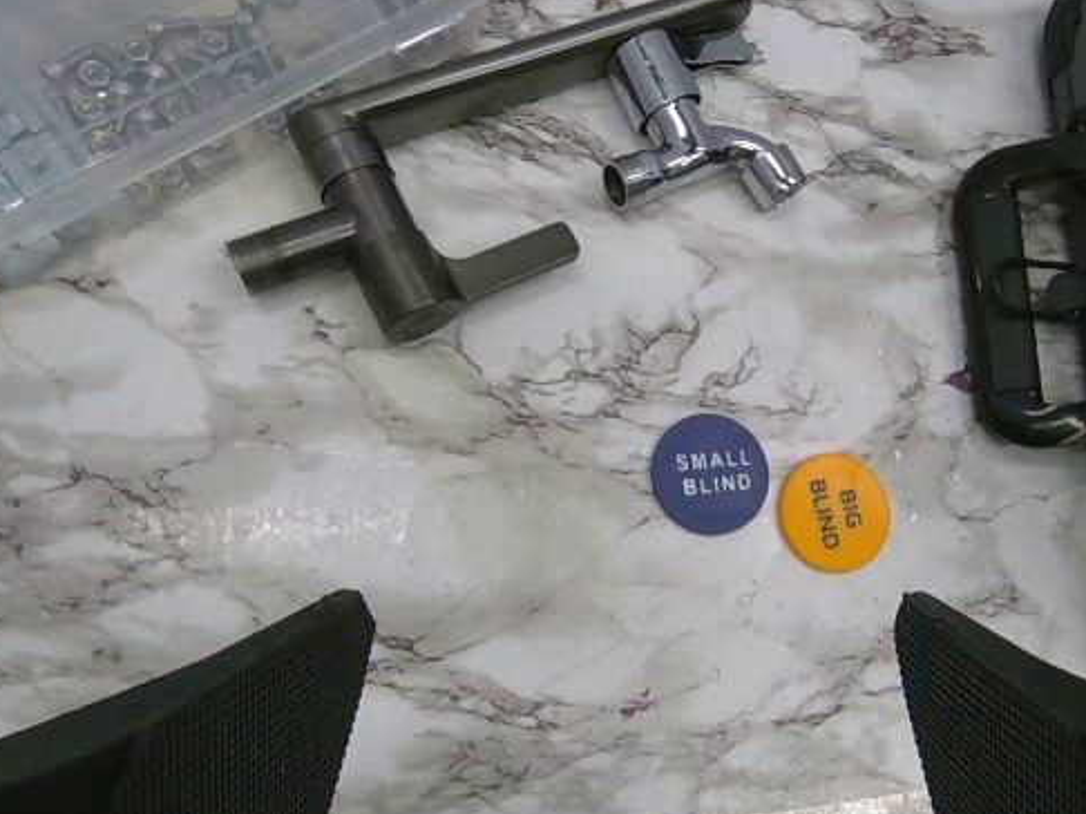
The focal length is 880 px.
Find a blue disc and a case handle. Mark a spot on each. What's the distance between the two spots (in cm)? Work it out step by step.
Blue disc: pixel (711, 466), depth ≈ 34.3 cm
Case handle: pixel (1013, 410), depth ≈ 36.9 cm
Difference in the image plane ≈ 13.1 cm
Depth difference = 36.9 - 34.3 = 2.6 cm
Straight-line distance = √(difference in the image plane² + depth difference²) = √(13.1² + 2.6²) = 13.4 cm
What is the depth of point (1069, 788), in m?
0.09
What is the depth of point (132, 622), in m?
0.28
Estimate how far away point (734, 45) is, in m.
0.37
